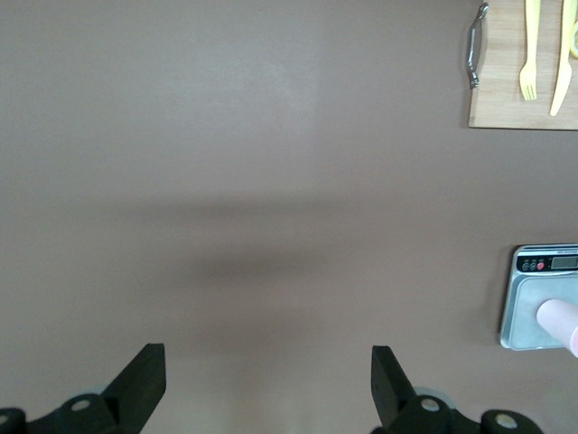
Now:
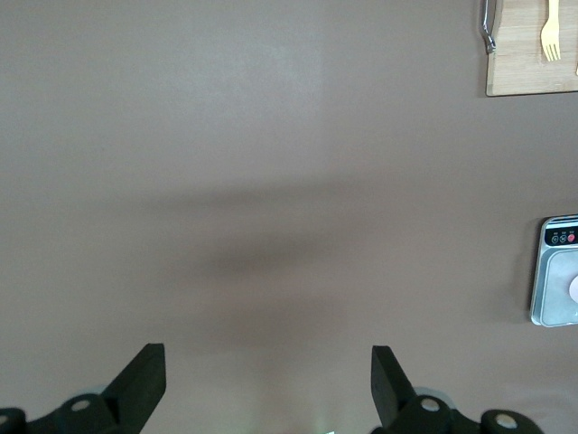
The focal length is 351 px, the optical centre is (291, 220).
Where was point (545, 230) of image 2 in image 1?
[516, 256]
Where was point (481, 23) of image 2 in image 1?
[467, 59]
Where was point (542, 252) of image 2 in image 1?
[513, 278]
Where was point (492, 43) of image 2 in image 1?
[476, 79]
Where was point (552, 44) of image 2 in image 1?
[529, 85]
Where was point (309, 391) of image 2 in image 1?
[283, 402]
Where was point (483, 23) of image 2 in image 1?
[468, 60]
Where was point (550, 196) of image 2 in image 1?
[523, 225]
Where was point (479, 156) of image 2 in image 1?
[459, 183]
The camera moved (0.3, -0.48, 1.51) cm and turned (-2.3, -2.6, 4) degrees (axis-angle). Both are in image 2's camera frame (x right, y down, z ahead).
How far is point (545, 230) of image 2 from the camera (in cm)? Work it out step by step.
Same point in image 1: (516, 256)
Lens distortion: small
Corrected for the turn = (516, 256) rotated by (2.3, 2.6, -4) degrees = (540, 226)
Shift in x = 540 - 545 = -5 px, too small to triangulate
Depth ~ 57.7 cm
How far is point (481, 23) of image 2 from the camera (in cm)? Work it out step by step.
Same point in image 1: (467, 59)
Lens distortion: small
Corrected for the turn = (467, 59) rotated by (2.3, 2.6, -4) degrees = (478, 24)
Shift in x = 478 - 481 = -3 px, too small to triangulate
Depth ~ 49.8 cm
